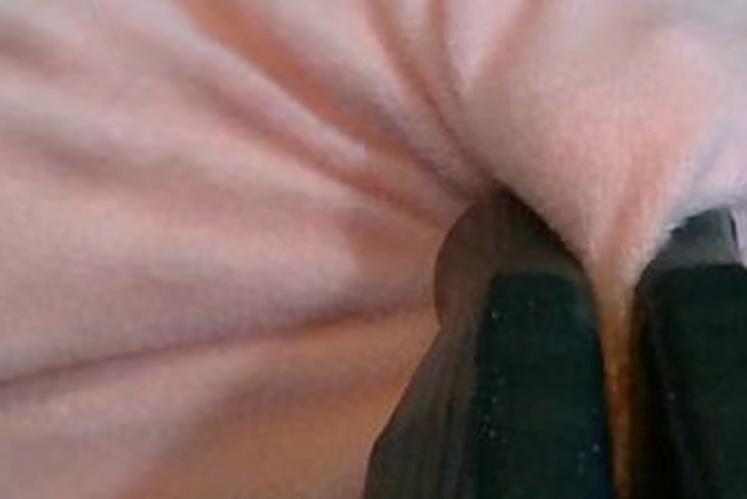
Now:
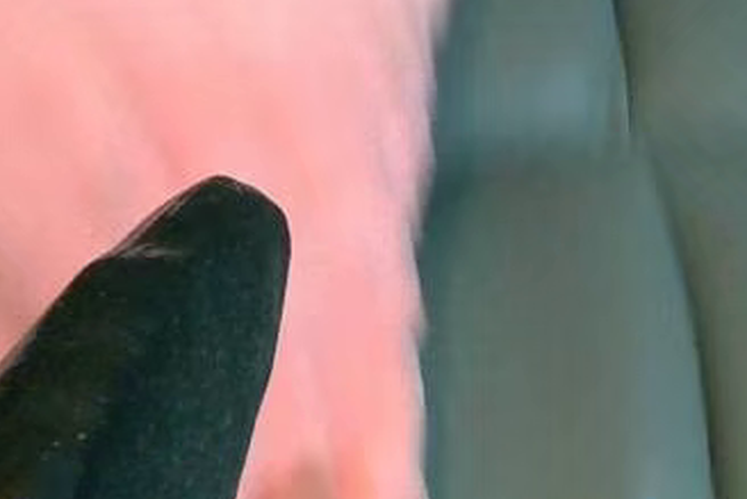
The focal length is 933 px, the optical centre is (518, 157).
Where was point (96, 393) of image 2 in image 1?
on the gripper
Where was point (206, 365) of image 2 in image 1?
on the gripper
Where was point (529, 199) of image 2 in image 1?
hidden
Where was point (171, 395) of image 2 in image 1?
on the gripper
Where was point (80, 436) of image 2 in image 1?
on the gripper
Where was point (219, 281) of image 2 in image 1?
on the gripper
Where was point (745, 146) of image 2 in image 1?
out of view
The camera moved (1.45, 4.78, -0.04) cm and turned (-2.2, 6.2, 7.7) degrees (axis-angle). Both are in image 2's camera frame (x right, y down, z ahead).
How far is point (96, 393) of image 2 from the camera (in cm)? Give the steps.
Same point in image 1: it moves with the camera, so can't triangulate
Depth by eye ~ 6.2 cm
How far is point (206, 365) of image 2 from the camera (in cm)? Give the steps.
Same point in image 1: it moves with the camera, so can't triangulate
Depth by eye ~ 7.9 cm
